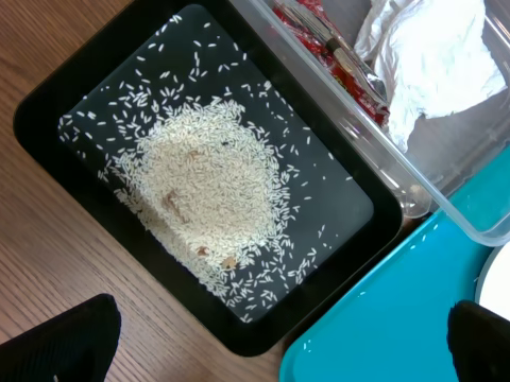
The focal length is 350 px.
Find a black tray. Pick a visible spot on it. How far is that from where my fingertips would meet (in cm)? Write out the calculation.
Where the fingertips would meet: pixel (282, 314), depth ≈ 9.5 cm
Black tray: pixel (83, 74), depth ≈ 27.2 cm
Ahead = object depth - fingertip depth = 27.2 - 9.5 = 17.7 cm
Right of the fingertips ≈ -16.0 cm
Down from the fingertips ≈ -12.7 cm
Total distance = √(ahead² + right² + down²) = √(17.7² + (-16.0)² + (-12.7)²) = 27.0 cm
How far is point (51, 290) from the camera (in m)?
0.309
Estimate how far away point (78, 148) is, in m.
0.295
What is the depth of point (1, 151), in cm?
29.3
